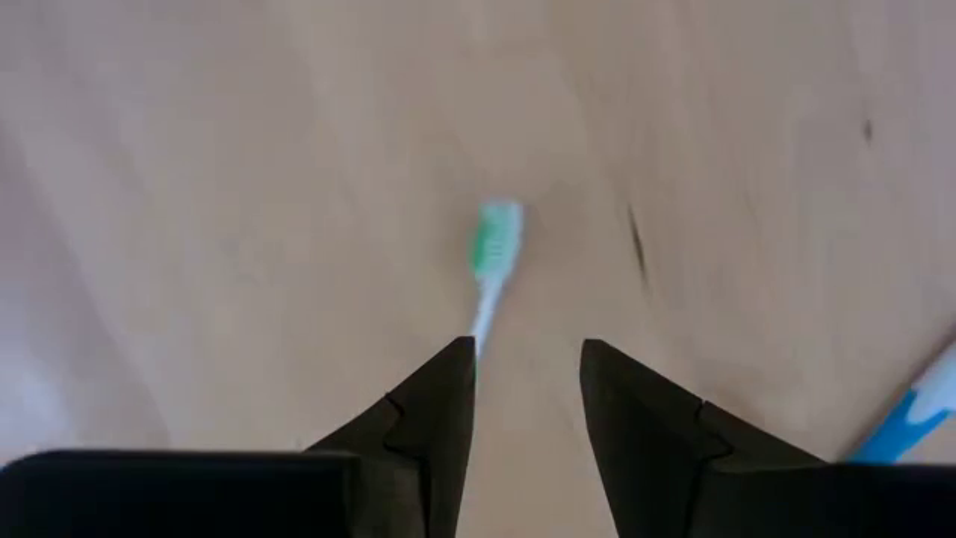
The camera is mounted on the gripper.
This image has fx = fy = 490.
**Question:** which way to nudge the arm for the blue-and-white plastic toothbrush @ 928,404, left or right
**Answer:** right

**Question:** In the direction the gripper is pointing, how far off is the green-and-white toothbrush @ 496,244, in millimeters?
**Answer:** 93 millimeters

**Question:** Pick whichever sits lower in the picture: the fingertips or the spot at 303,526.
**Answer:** the spot at 303,526

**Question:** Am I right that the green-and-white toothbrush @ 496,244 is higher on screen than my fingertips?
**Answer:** yes

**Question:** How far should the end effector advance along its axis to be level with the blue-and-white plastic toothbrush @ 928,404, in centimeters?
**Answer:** 5.8 centimeters

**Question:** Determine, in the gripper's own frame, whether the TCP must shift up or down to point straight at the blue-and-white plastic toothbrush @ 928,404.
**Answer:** down

